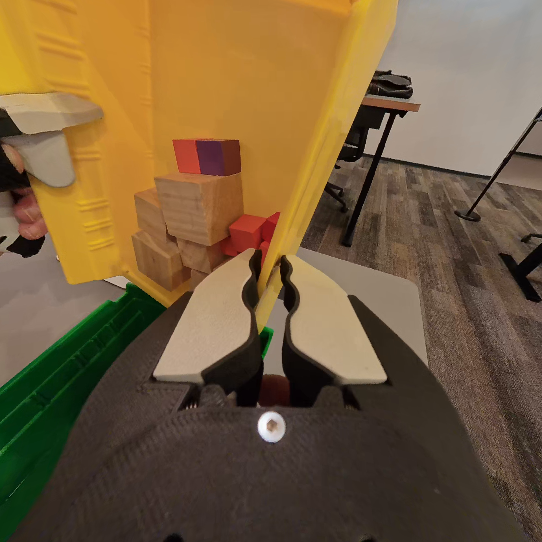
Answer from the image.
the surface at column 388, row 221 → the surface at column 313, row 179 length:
2451 mm.
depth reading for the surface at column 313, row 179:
108 mm.
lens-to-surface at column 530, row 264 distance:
1645 mm.
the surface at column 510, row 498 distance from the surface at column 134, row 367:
1353 mm.
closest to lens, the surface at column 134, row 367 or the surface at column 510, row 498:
The surface at column 134, row 367.
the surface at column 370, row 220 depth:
2231 mm.
